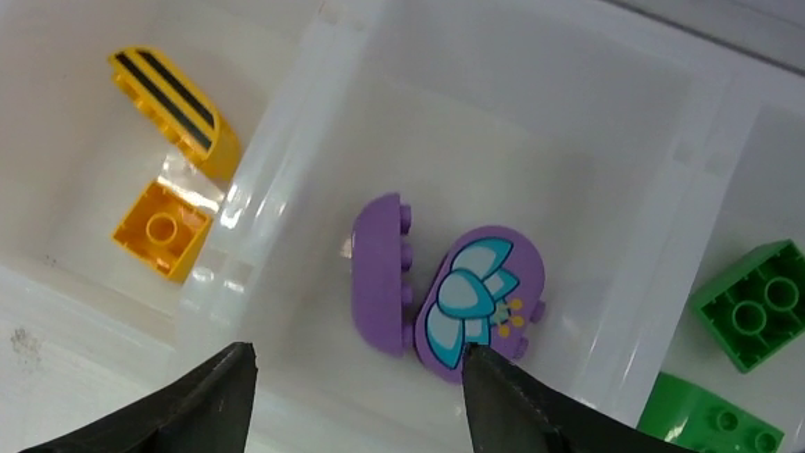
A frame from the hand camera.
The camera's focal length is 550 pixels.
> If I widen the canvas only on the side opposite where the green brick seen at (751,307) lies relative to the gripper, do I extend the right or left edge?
Left
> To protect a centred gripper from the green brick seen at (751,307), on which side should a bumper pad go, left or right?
Right
